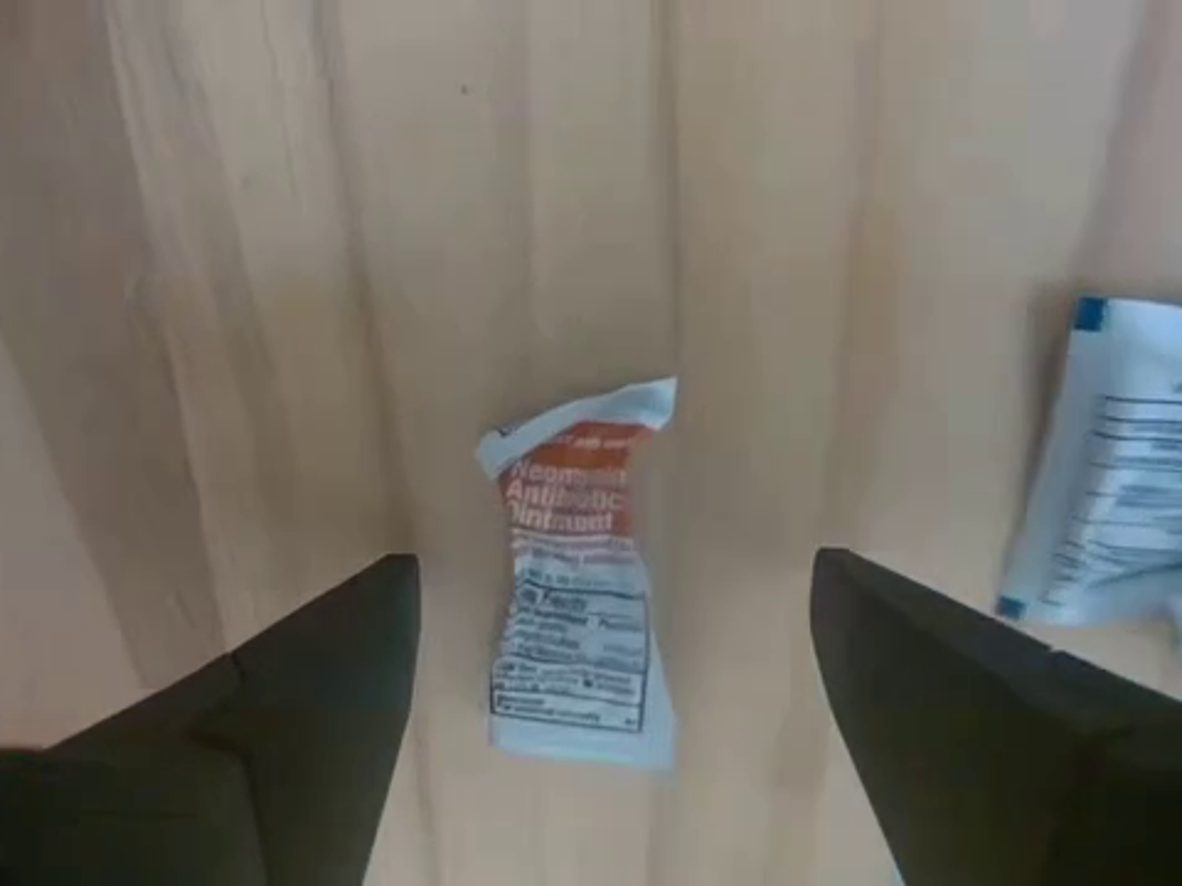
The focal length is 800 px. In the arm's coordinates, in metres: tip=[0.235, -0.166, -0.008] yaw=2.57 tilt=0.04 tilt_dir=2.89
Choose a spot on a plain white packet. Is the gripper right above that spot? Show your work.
Plain white packet: at (1163, 495)
Where the gripper would land: (628, 582)
Offset right in the image ~ 0.070 m
Offset up in the image ~ 0.013 m
Image right, in the arm's axes = (cos(yaw), sin(yaw)) = (cos(2.57), sin(2.57)) = (-0.841, 0.541)
Image up, in the arm's axes = (-sin(yaw), cos(yaw)) = (-0.541, -0.841)
Move = offset right * image right + offset up * image up = 0.070 * (-0.841, 0.541) + 0.013 * (-0.541, -0.841) = (-0.066, 0.027) m
Goal = tip + move = (0.235, -0.166) + (-0.066, 0.027) = (0.169, -0.139) m
Distance to move = sqrt((-0.066)**2 + 0.027**2) = 0.071 m
Lined up (within 0.02 m)? 0.071 >= 0.02, so no
